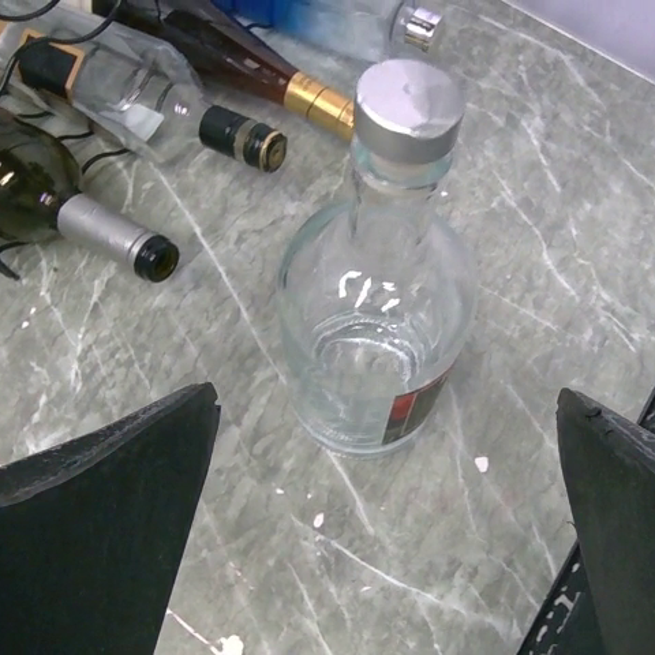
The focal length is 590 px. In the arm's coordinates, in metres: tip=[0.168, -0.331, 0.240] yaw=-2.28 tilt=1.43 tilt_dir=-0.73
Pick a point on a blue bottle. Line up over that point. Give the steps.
Blue bottle: pixel (373, 30)
Spot straight below the gripper: (339, 556)
Offset right in the image ≈ -0.004 m
Offset up in the image ≈ 0.397 m
Image right, in the arm's axes = (cos(yaw), sin(yaw)) = (cos(-2.28), sin(-2.28)) = (-0.651, -0.759)
Image up, in the arm's axes = (-sin(yaw), cos(yaw)) = (0.759, -0.651)
Move = offset right * image right + offset up * image up = -0.004 * (-0.651, -0.759) + 0.397 * (0.759, -0.651) = (0.304, -0.255) m
New position = tip + move = (0.168, -0.331) + (0.304, -0.255) = (0.472, -0.586) m
Length of the move = sqrt(0.304^2 + (-0.255)^2) = 0.397 m
Lined up to begin with (within 0.02 m)? 0.397 >= 0.02, so no
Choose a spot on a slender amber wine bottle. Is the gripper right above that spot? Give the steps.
Slender amber wine bottle: pixel (231, 57)
Spot straight below the gripper: (339, 556)
Offset right in the image ≈ -0.109 m
Offset up in the image ≈ 0.341 m
Image right, in the arm's axes = (cos(yaw), sin(yaw)) = (cos(-2.28), sin(-2.28)) = (-0.651, -0.759)
Image up, in the arm's axes = (-sin(yaw), cos(yaw)) = (0.759, -0.651)
Move = offset right * image right + offset up * image up = -0.109 * (-0.651, -0.759) + 0.341 * (0.759, -0.651) = (0.330, -0.139) m
New position = tip + move = (0.168, -0.331) + (0.330, -0.139) = (0.498, -0.470) m
Length of the move = sqrt(0.330^2 + (-0.139)^2) = 0.358 m
Lined up (within 0.02 m)? 0.358 >= 0.02, so no
